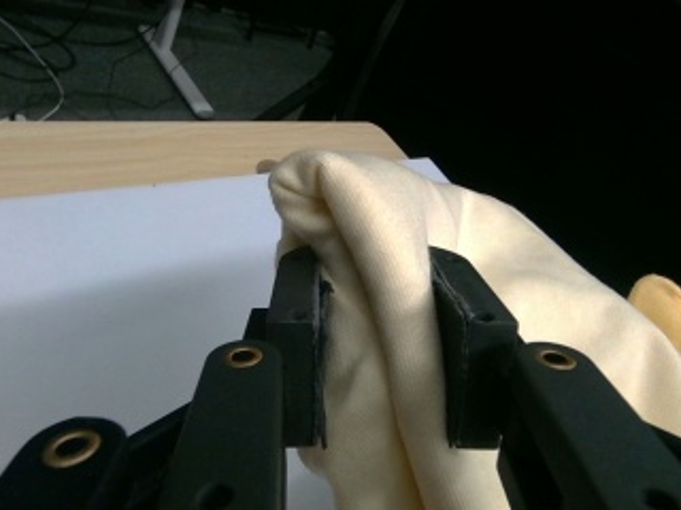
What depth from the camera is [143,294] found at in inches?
11.63

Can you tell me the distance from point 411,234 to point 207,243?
0.922 ft

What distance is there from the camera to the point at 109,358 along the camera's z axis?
0.854ft

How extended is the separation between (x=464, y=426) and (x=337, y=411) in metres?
0.024

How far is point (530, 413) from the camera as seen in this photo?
0.064m

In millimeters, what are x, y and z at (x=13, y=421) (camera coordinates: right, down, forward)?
(-158, 81, 218)

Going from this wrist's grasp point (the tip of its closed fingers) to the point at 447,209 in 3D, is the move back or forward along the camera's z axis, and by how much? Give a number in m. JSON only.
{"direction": "forward", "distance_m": 0.041}

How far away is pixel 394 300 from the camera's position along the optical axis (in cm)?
8.7

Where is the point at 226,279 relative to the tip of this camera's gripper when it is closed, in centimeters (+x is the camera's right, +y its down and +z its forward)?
(-9.1, 1.0, 22.4)

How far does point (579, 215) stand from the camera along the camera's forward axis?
1.150 m

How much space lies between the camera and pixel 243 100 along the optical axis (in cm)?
179.0

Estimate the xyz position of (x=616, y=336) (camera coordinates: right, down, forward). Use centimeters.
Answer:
(8.4, 2.5, 14.3)

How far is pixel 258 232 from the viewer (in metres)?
0.385

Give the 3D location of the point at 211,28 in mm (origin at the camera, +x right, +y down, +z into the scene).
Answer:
(-573, -1007, 2031)

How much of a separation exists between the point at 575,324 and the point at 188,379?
0.218 meters

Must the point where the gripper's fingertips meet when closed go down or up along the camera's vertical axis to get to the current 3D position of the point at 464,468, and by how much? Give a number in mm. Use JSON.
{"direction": "down", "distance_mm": 31}

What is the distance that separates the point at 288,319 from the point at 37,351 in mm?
229

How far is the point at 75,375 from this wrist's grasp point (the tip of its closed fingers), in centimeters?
20.8

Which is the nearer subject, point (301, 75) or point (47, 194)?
point (47, 194)

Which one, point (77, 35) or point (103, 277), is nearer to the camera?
point (103, 277)

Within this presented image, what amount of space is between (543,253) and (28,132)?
38.0cm

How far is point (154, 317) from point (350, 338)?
0.232m

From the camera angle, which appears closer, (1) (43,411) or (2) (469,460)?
(2) (469,460)

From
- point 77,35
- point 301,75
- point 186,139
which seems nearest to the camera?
point 186,139

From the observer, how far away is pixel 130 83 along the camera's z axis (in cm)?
150.0

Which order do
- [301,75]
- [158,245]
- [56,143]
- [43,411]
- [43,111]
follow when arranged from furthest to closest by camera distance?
[301,75] > [43,111] > [56,143] > [158,245] > [43,411]

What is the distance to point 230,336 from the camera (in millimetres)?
309
